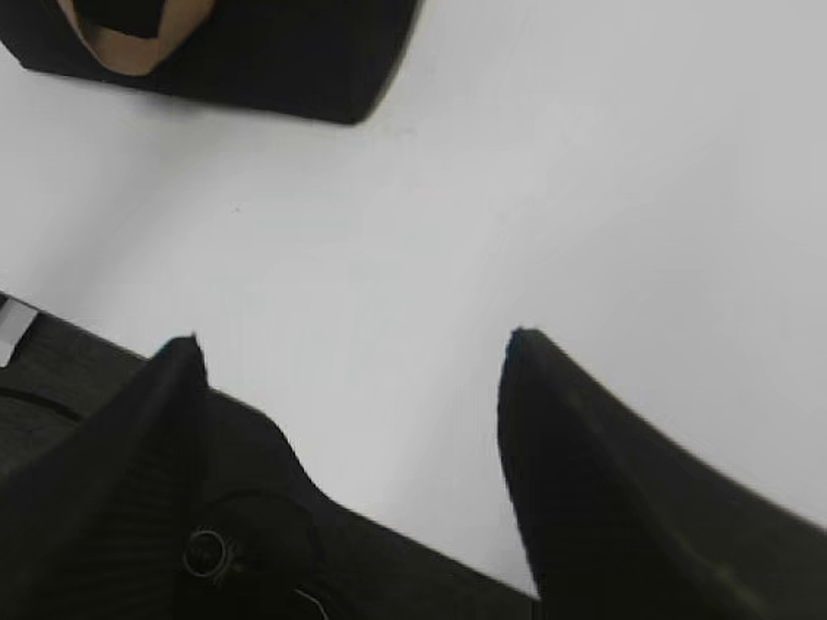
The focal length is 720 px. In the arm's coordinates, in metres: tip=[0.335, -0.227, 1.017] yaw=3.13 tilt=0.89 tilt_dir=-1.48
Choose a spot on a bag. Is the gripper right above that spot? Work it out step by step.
Bag: at (257, 21)
Where the gripper would land: (412, 524)
Offset right in the picture ~ -0.068 m
Offset up in the picture ~ 0.247 m
Picture right, in the arm's axes = (cos(yaw), sin(yaw)) = (cos(3.13), sin(3.13)) = (-1.000, 0.012)
Picture up, in the arm's axes = (-sin(yaw), cos(yaw)) = (-0.012, -1.000)
Move = offset right * picture right + offset up * picture up = -0.068 * (-1.000, 0.012) + 0.247 * (-0.012, -1.000) = (0.065, -0.248) m
Goal = tip + move = (0.335, -0.227) + (0.065, -0.248) = (0.400, -0.475) m
Distance to move = sqrt(0.065**2 + (-0.248)**2) = 0.256 m
Lined up (within 0.02 m)? 0.256 >= 0.02, so no
